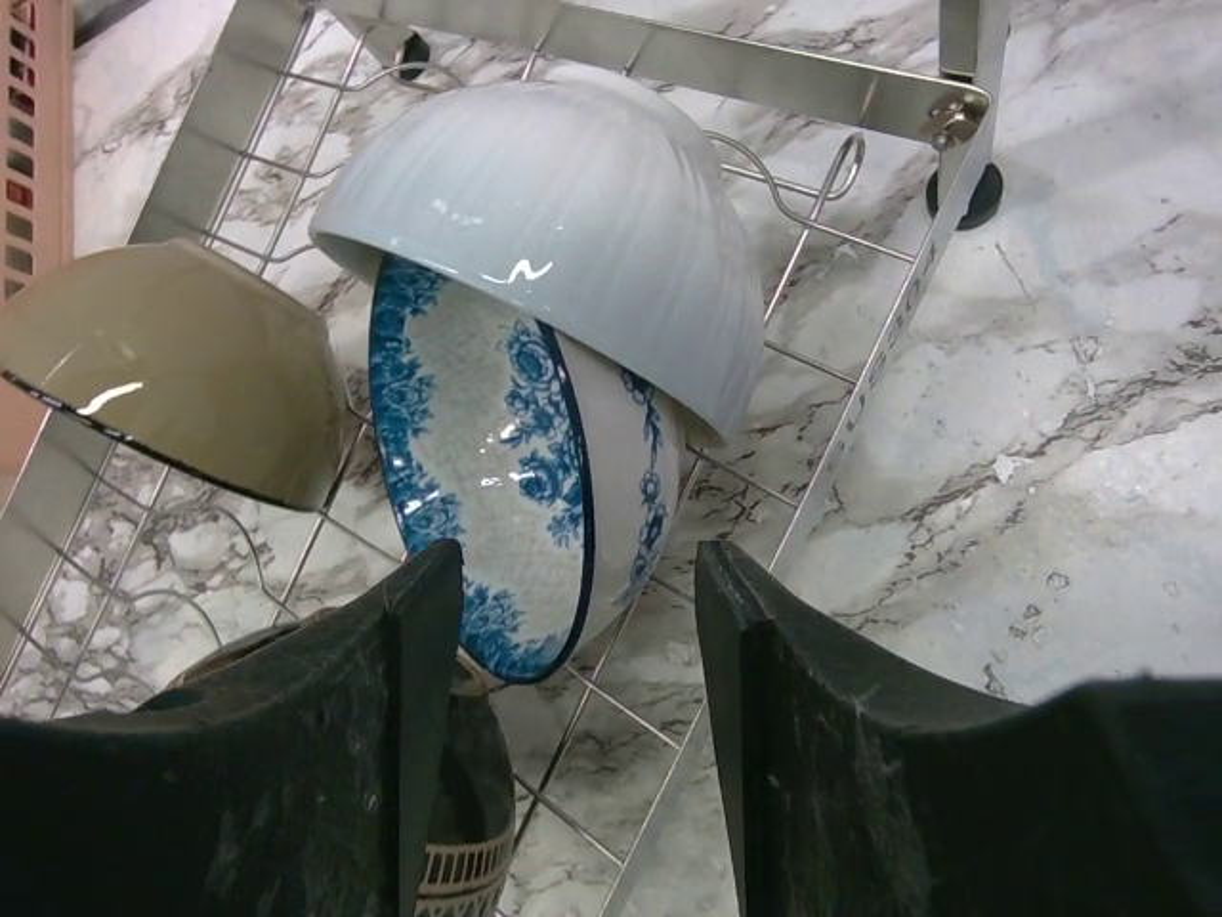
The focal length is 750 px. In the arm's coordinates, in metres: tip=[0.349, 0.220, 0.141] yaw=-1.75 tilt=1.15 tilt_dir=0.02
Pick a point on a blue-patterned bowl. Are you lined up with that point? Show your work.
Blue-patterned bowl: pixel (527, 449)
Going straight down, the gripper lands at: (590, 556)
Error right in the image ≈ -0.047 m
Error up in the image ≈ 0.039 m
Image right, in the arm's axes = (cos(yaw), sin(yaw)) = (cos(-1.75), sin(-1.75)) = (-0.178, -0.984)
Image up, in the arm's axes = (-sin(yaw), cos(yaw)) = (0.984, -0.178)
Move = error right × image right + error up × image up = -0.047 × (-0.178, -0.984) + 0.039 × (0.984, -0.178) = (0.047, 0.039) m
Target = tip + move = (0.349, 0.220) + (0.047, 0.039) = (0.396, 0.259) m
Distance to move = √(0.047² + 0.039²) = 0.061 m
Lined up (within 0.02 m)? 0.061 ≥ 0.02, so no
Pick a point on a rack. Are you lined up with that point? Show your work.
Rack: pixel (86, 491)
Going straight down, the gripper lands at: (590, 556)
Error right in the image ≈ -0.264 m
Error up in the image ≈ 0.046 m
Image right, in the arm's axes = (cos(yaw), sin(yaw)) = (cos(-1.75), sin(-1.75)) = (-0.178, -0.984)
Image up, in the arm's axes = (-sin(yaw), cos(yaw)) = (0.984, -0.178)
Move = error right × image right + error up × image up = -0.264 × (-0.178, -0.984) + 0.046 × (0.984, -0.178) = (0.092, 0.252) m
Target = tip + move = (0.349, 0.220) + (0.092, 0.252) = (0.441, 0.472) m
Distance to move = √(0.092² + 0.252²) = 0.268 m
Lined up (within 0.02 m)? 0.268 ≥ 0.02, so no
